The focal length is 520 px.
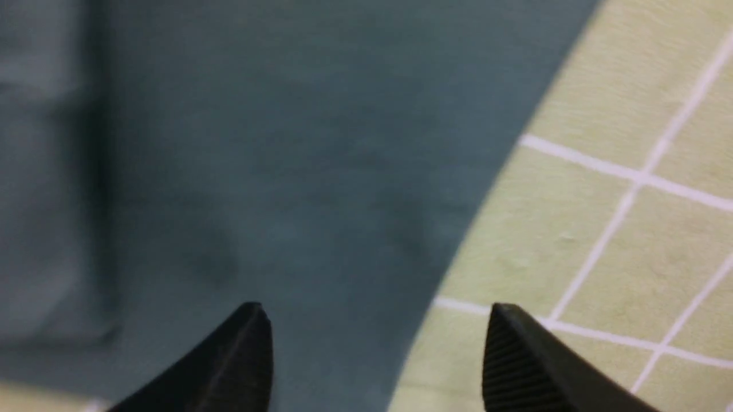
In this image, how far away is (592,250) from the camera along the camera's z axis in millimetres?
149

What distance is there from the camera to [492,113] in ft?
0.42

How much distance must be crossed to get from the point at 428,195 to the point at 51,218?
9.1 centimetres

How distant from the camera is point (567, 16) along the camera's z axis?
11.5 cm

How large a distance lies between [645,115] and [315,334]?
106 mm

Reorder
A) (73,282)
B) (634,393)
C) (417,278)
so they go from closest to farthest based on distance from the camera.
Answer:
1. (73,282)
2. (417,278)
3. (634,393)

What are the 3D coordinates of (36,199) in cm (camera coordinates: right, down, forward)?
(-7.6, -0.3, 11.8)

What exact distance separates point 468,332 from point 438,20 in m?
0.09

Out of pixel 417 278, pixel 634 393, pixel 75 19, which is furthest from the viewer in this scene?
pixel 634 393

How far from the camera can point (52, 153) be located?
0.12 m

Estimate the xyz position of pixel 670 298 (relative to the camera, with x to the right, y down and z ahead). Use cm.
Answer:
(9.3, 2.7, 16.1)

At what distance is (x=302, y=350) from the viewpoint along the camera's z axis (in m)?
0.15

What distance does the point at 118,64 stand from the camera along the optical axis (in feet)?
0.36

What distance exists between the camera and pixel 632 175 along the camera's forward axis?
14.1cm

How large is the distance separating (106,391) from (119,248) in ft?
0.14

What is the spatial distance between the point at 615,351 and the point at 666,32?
9.7 centimetres

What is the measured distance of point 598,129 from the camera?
134 mm

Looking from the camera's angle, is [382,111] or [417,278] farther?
[417,278]

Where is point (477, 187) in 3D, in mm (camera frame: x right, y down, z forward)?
(29, -7, 138)

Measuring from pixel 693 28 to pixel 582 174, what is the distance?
43 millimetres

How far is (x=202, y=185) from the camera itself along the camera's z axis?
4.92 inches

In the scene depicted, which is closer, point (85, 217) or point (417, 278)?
point (85, 217)
